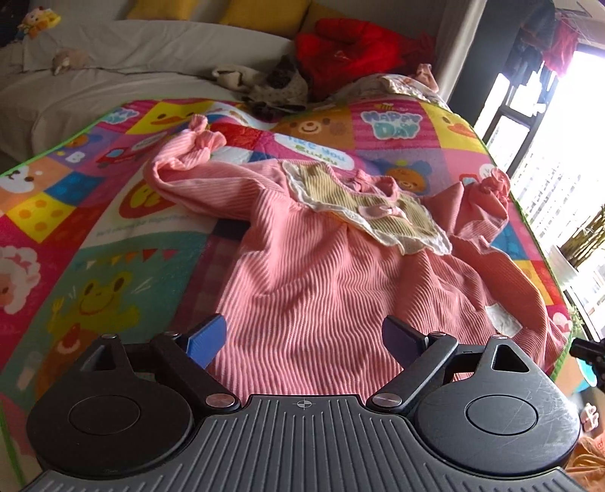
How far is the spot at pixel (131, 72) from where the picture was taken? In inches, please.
Its depth is about 36.9 in.

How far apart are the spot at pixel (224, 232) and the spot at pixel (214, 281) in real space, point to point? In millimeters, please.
It's about 57 mm.

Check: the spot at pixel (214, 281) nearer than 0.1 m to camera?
no

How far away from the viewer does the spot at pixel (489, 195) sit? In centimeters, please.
Depth: 42.6 cm.

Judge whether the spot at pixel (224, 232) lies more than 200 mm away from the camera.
yes

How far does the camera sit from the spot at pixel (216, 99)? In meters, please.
Somewhere near 0.791 m.

